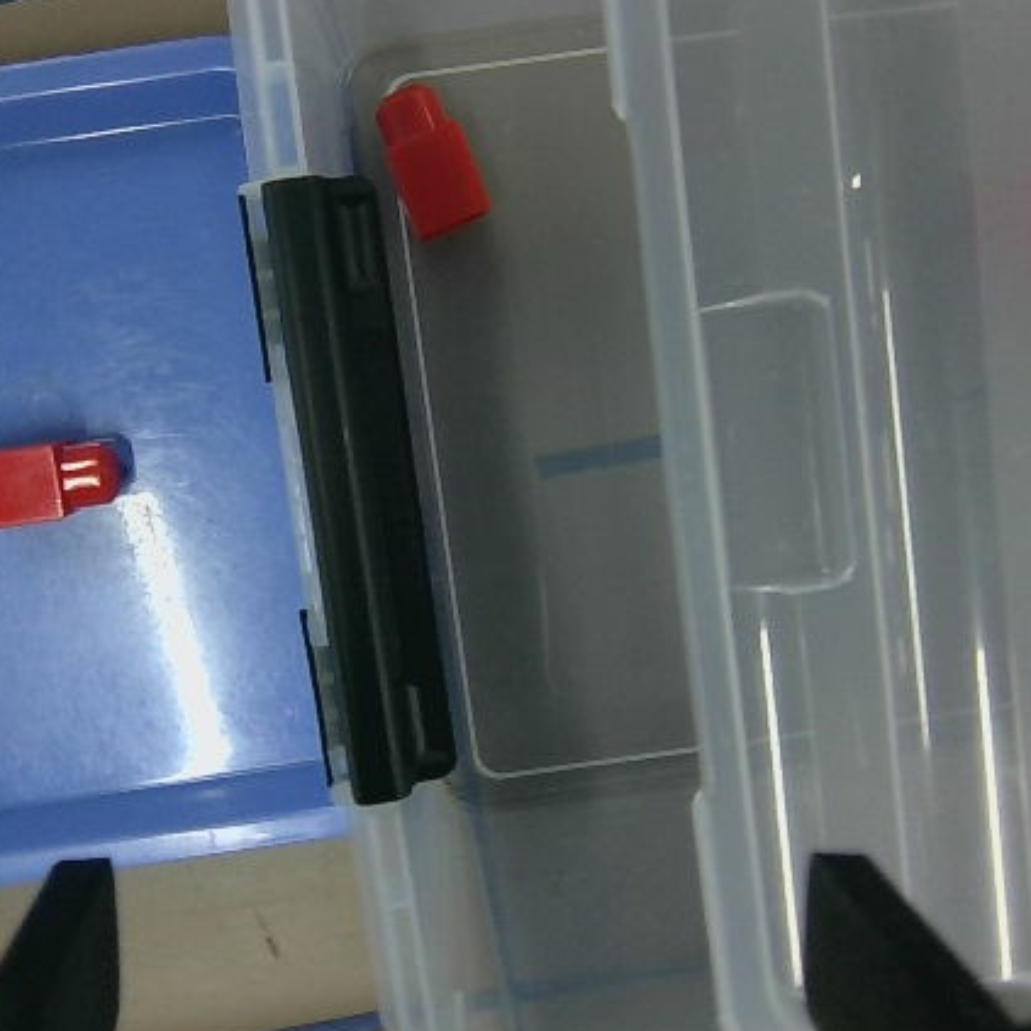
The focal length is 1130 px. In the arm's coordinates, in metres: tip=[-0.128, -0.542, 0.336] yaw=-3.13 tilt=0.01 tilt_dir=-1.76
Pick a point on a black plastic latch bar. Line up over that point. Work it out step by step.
Black plastic latch bar: pixel (320, 220)
Spot straight below the gripper: (421, 607)
Error right in the image ≈ -0.027 m
Error up in the image ≈ 0.109 m
Image right, in the arm's axes = (cos(yaw), sin(yaw)) = (cos(-3.13), sin(-3.13)) = (-1.000, -0.012)
Image up, in the arm's axes = (-sin(yaw), cos(yaw)) = (0.012, -1.000)
Move = error right · image right + error up · image up = -0.027 · (-1.000, -0.012) + 0.109 · (0.012, -1.000) = (0.028, -0.109) m
New position = tip + move = (-0.128, -0.542) + (0.028, -0.109) = (-0.100, -0.651) m
Length of the move = √(0.028² + (-0.109)²) = 0.113 m
Lined up before the move (within 0.02 m)? 0.113 ≥ 0.02, so no
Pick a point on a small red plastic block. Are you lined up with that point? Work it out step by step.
Small red plastic block: pixel (435, 171)
Spot straight below the gripper: (421, 607)
Error right in the image ≈ 0.012 m
Error up in the image ≈ 0.143 m
Image right, in the arm's axes = (cos(yaw), sin(yaw)) = (cos(-3.13), sin(-3.13)) = (-1.000, -0.012)
Image up, in the arm's axes = (-sin(yaw), cos(yaw)) = (0.012, -1.000)
Move = error right · image right + error up · image up = 0.012 · (-1.000, -0.012) + 0.143 · (0.012, -1.000) = (-0.010, -0.143) m
New position = tip + move = (-0.128, -0.542) + (-0.010, -0.143) = (-0.138, -0.685) m
Length of the move = √((-0.010)² + (-0.143)²) = 0.143 m
Lined up (within 0.02 m)? 0.143 ≥ 0.02, so no
